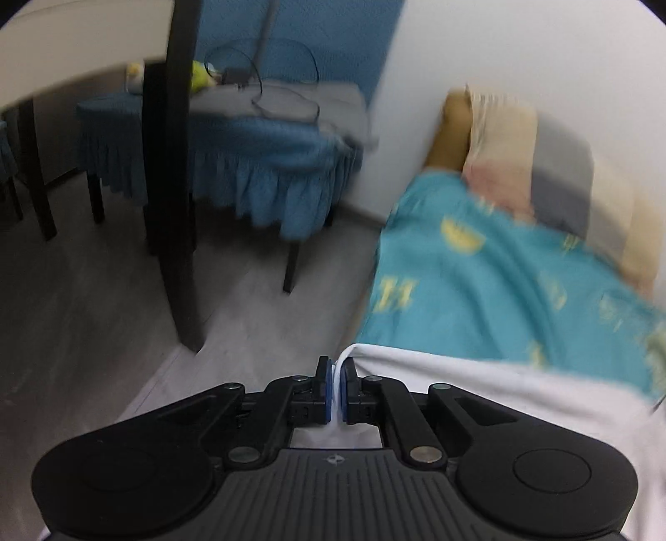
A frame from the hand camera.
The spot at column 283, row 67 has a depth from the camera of 73.7 cm.
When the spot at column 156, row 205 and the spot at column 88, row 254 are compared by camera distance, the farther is the spot at column 88, row 254.
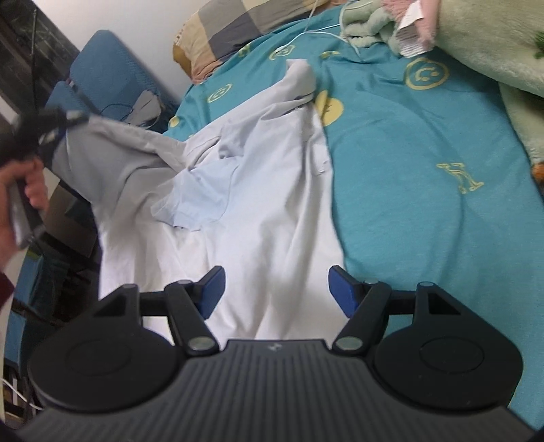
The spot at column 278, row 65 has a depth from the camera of 50.3 cm.
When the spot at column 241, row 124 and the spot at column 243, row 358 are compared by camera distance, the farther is the spot at column 241, row 124.
